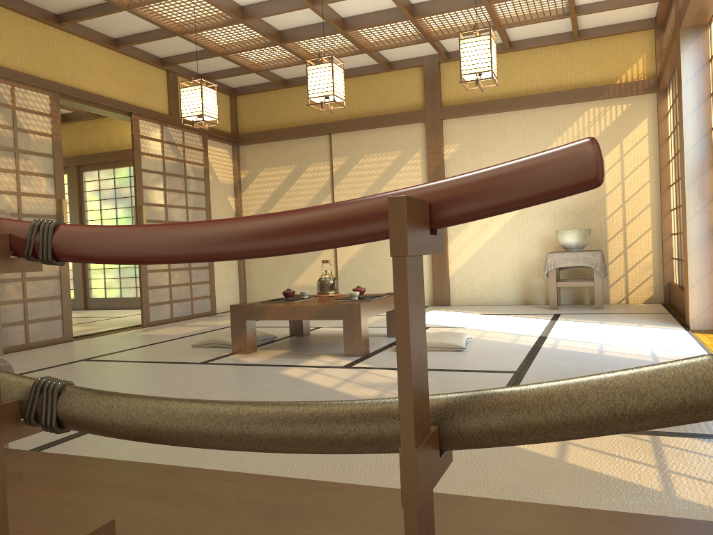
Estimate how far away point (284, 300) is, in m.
4.737
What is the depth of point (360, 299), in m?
4.559
